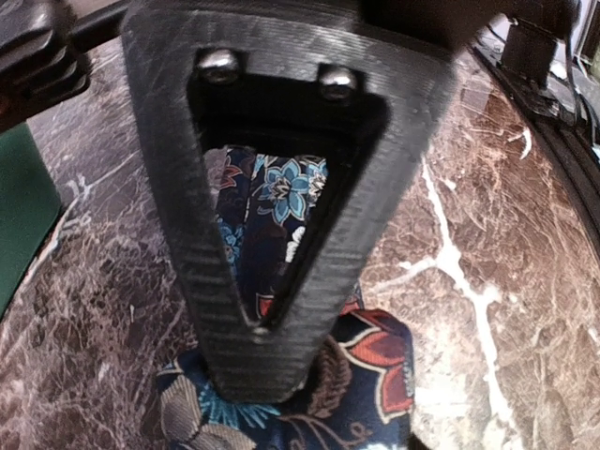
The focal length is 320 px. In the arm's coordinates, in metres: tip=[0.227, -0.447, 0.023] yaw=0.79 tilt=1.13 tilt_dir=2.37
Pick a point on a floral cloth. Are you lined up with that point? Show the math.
Floral cloth: pixel (352, 403)
Going straight down, the gripper lands at: (299, 396)
Gap right in the picture ≈ 0.011 m
Gap up in the picture ≈ -0.009 m
Picture right, in the arm's axes = (cos(yaw), sin(yaw)) = (cos(0.79), sin(0.79)) = (0.704, 0.710)
Picture up, in the arm's axes = (-sin(yaw), cos(yaw)) = (-0.710, 0.704)
Move = gap right × picture right + gap up × picture up = 0.011 × (0.704, 0.710) + (-0.009) × (-0.710, 0.704) = (0.014, 0.001) m
Goal = tip + move = (0.227, -0.447) + (0.014, 0.001) = (0.241, -0.446) m
Distance to move = √(0.014² + 0.001²) = 0.014 m
Lined up (within 0.02 m)? 0.014 < 0.02, so yes
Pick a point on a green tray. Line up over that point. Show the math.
Green tray: pixel (30, 202)
Going straight down, the gripper lands at: (299, 396)
Gap right in the picture ≈ -0.145 m
Gap up in the picture ≈ 0.080 m
Picture right, in the arm's axes = (cos(yaw), sin(yaw)) = (cos(0.79), sin(0.79)) = (0.704, 0.710)
Picture up, in the arm's axes = (-sin(yaw), cos(yaw)) = (-0.710, 0.704)
Move = gap right × picture right + gap up × picture up = -0.145 × (0.704, 0.710) + 0.080 × (-0.710, 0.704) = (-0.159, -0.047) m
Goal = tip + move = (0.227, -0.447) + (-0.159, -0.047) = (0.068, -0.494) m
Distance to move = √((-0.159)² + (-0.047)²) = 0.166 m
Lined up before moving (within 0.02 m)? 0.166 ≥ 0.02, so no
